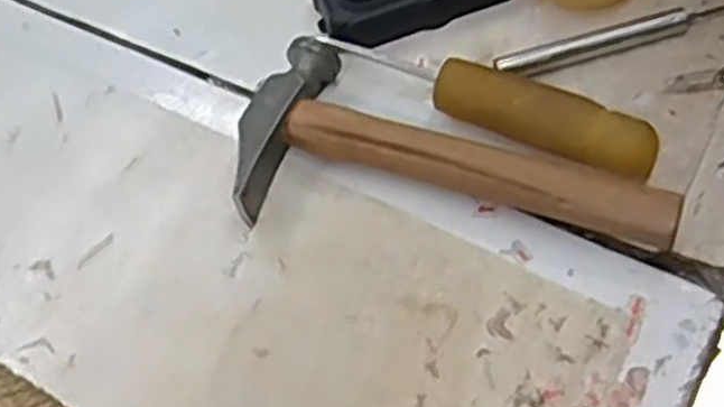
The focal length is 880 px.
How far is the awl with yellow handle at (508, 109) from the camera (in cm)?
41.2
